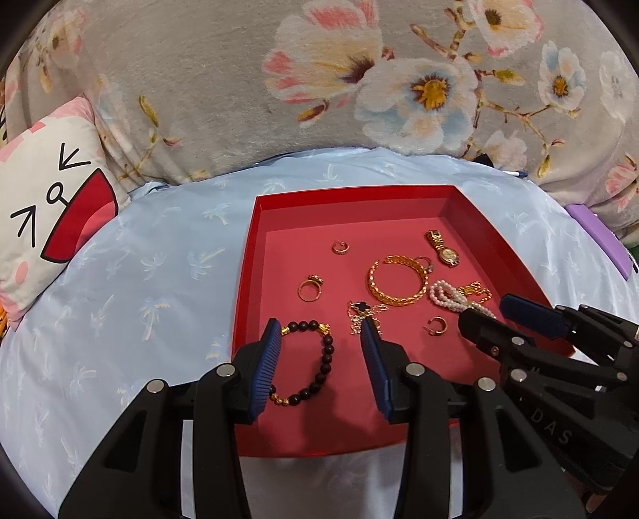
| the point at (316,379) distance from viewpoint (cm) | 15.6 |
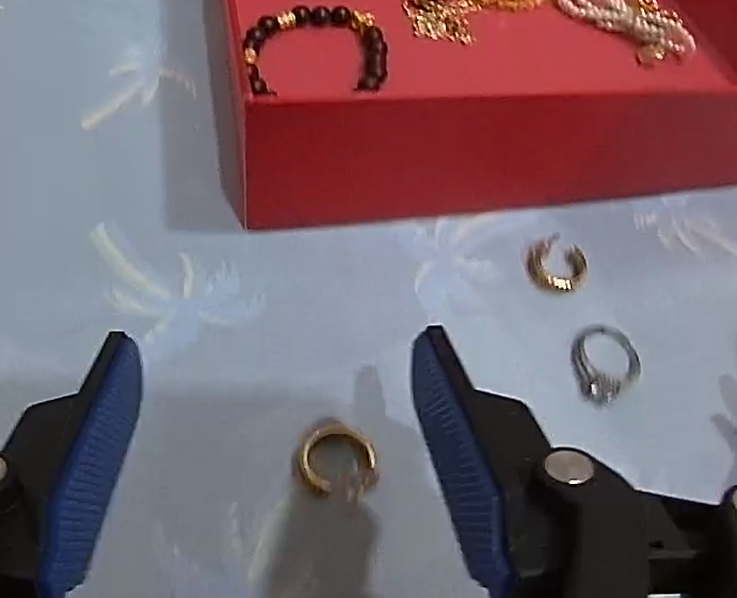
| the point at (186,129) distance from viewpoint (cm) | 20.2 |
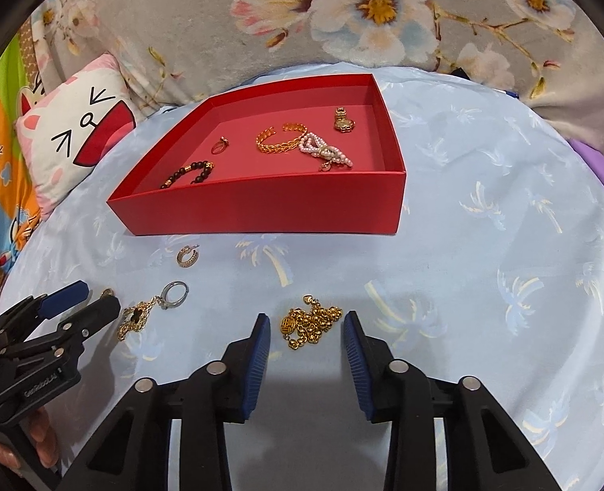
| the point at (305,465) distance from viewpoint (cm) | 8.0 |
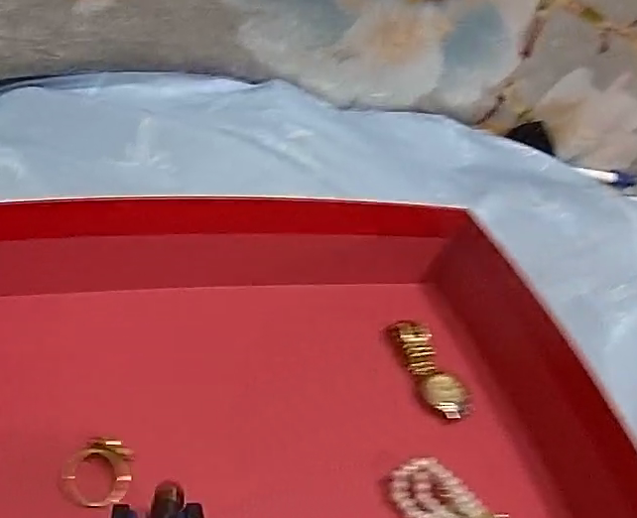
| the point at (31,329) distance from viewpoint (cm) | 22.6 |
